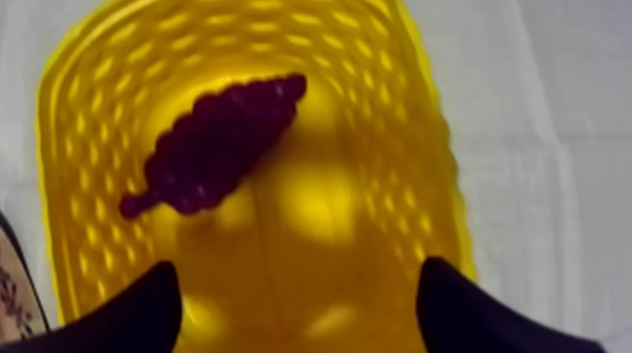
Is pixel (434, 92) farther from the camera than pixel (568, 307), or is it the other way around?
Options: pixel (434, 92) | pixel (568, 307)
Answer: pixel (568, 307)
Say the depth of pixel (395, 77).
Options: 8.2 in | 16.0 in
Answer: 8.2 in
From this vantage point, how far off is pixel (290, 50)?
Options: 4.6 in | 10.0 in
Answer: 10.0 in
How far do you reckon pixel (568, 307) is from pixel (312, 331)?
Options: 4.7 in | 7.6 in
Answer: 7.6 in
distance from camera to pixel (578, 298)?
Options: 10.7 in | 22.3 in
Answer: 10.7 in
